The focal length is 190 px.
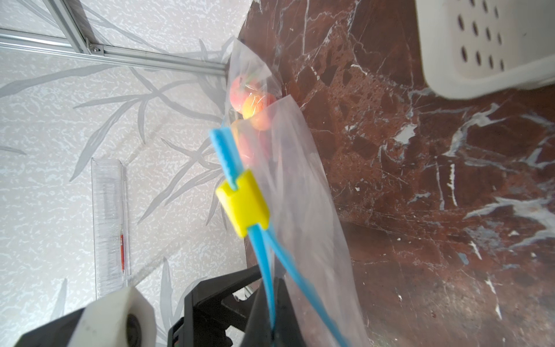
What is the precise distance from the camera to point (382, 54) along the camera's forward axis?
0.657 ft

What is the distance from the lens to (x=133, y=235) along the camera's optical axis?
57.6cm

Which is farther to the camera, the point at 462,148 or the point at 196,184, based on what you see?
the point at 196,184

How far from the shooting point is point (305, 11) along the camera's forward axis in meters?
0.29

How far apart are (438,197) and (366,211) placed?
0.246 ft

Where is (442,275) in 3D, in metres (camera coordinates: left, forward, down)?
(-0.151, 0.171, 0.083)

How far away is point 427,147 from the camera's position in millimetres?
173

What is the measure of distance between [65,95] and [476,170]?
838 mm

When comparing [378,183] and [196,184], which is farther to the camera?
[196,184]

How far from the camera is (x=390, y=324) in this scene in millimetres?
217

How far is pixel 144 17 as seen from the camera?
1.613 feet

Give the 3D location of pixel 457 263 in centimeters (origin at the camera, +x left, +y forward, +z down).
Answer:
(-15.5, 16.1, 6.8)

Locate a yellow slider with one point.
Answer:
(242, 204)

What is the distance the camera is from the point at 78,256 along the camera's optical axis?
1.701 ft

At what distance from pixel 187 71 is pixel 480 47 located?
0.74 m

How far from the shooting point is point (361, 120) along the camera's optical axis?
0.749 feet

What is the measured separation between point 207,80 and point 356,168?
651 mm
